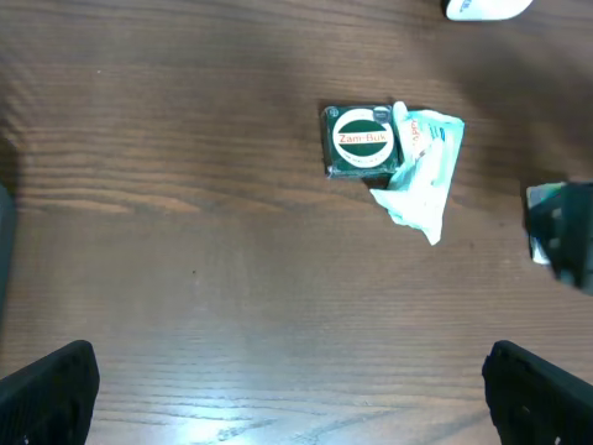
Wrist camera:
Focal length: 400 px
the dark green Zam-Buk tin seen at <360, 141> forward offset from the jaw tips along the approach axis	28.7 centimetres
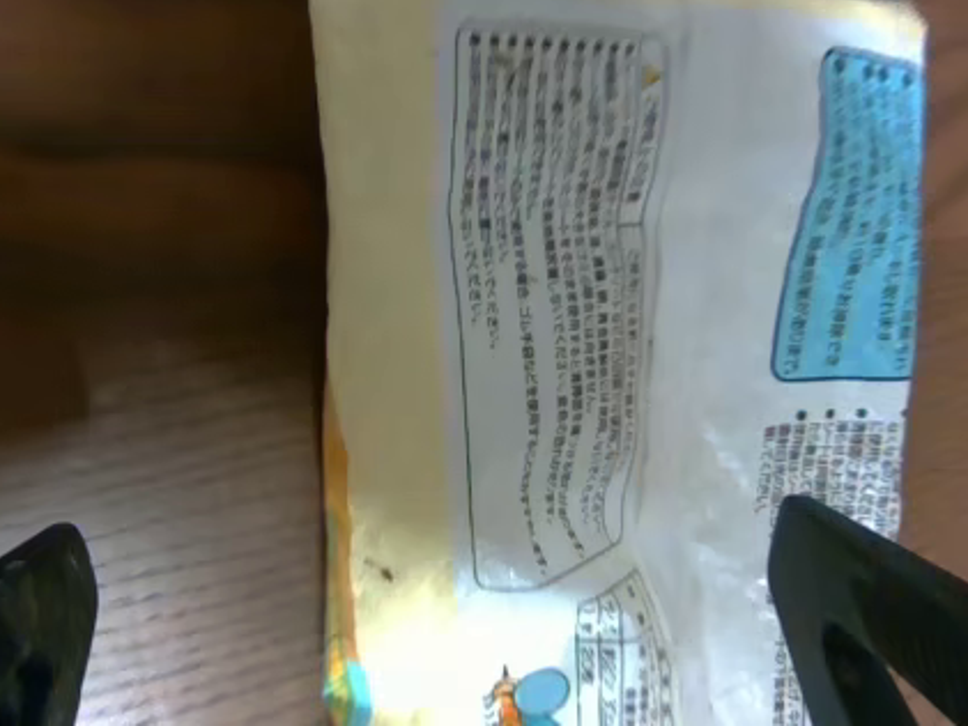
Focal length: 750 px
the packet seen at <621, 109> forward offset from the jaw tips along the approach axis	6.1 centimetres
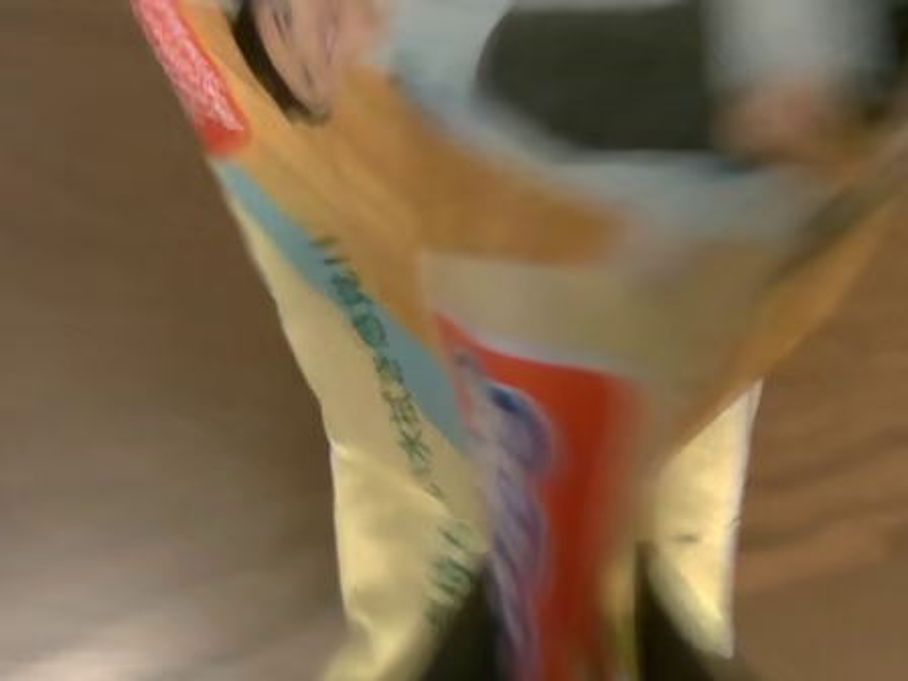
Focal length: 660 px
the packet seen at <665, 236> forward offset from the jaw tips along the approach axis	14.8 centimetres
